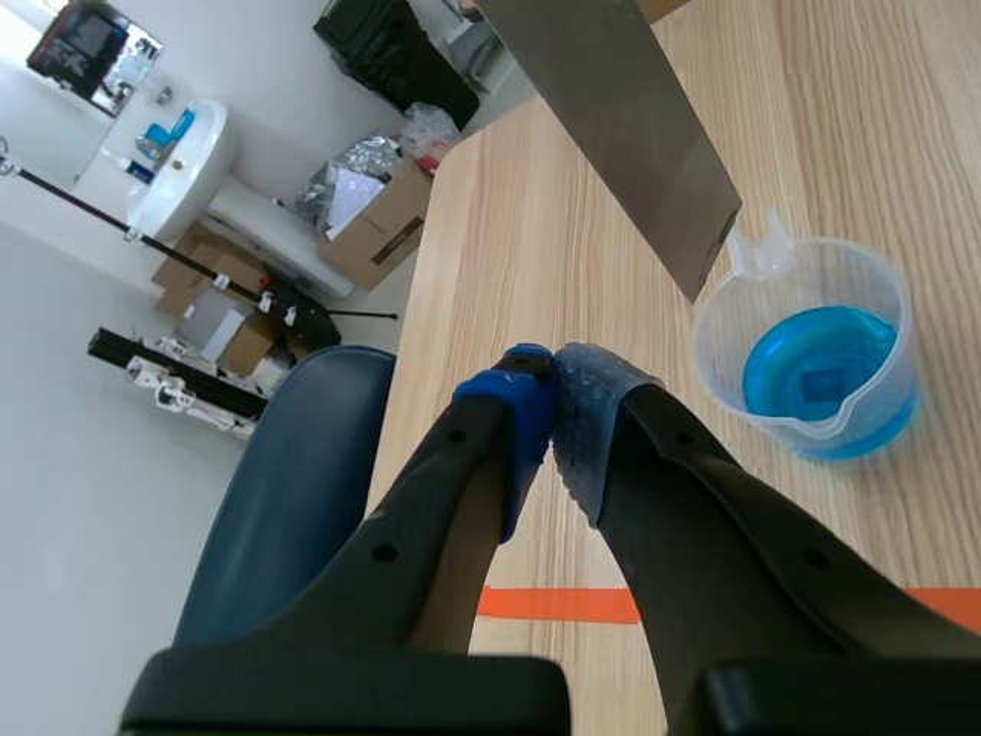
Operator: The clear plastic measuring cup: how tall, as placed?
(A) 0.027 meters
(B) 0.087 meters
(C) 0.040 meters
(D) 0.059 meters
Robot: (B)
